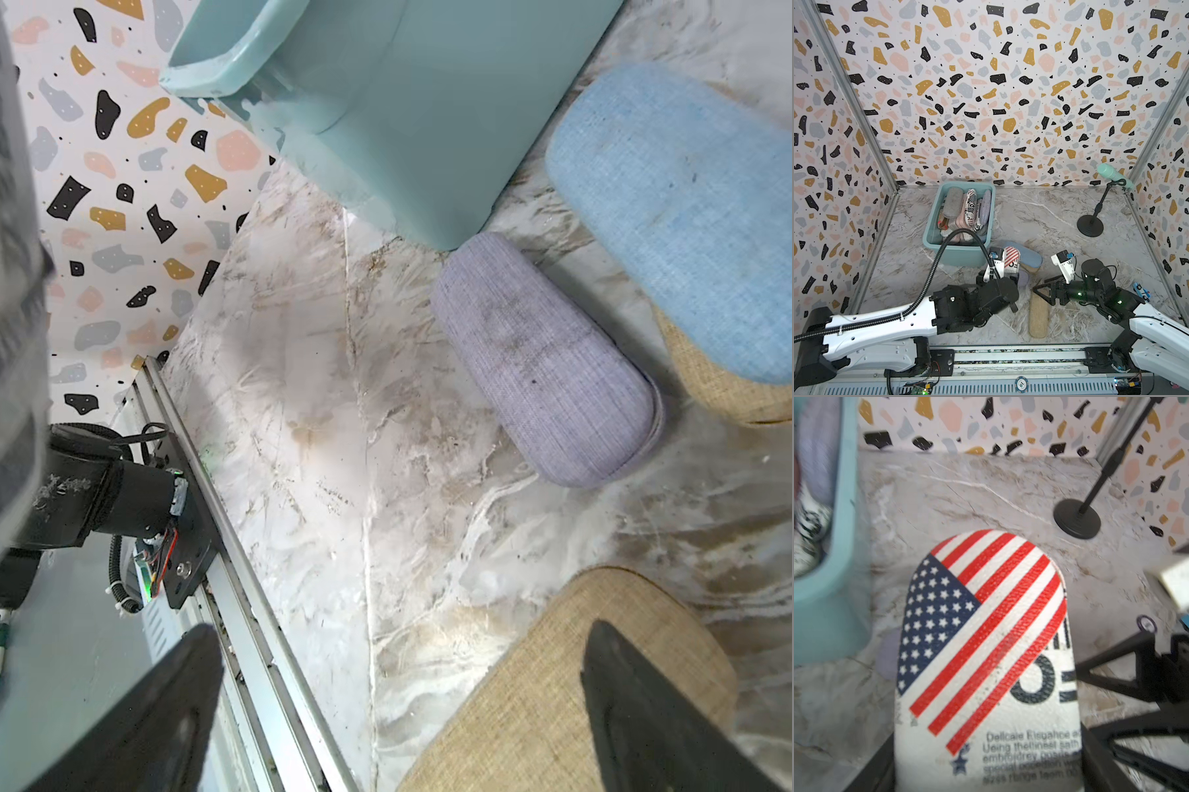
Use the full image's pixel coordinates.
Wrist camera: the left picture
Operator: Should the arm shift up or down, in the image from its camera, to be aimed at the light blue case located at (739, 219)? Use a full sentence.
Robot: For the jaws to point directly at the light blue case located at (739, 219), the camera frame direction is up.
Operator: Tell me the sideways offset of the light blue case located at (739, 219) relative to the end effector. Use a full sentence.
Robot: The side-to-side move that centers the gripper on the light blue case located at (739, 219) is 0.107 m right.
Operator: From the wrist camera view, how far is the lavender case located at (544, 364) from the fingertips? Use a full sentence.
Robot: Right now, the lavender case located at (544, 364) is 0.140 m from the gripper tips.
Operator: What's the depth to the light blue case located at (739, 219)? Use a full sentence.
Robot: The range from the camera to the light blue case located at (739, 219) is 0.142 m.
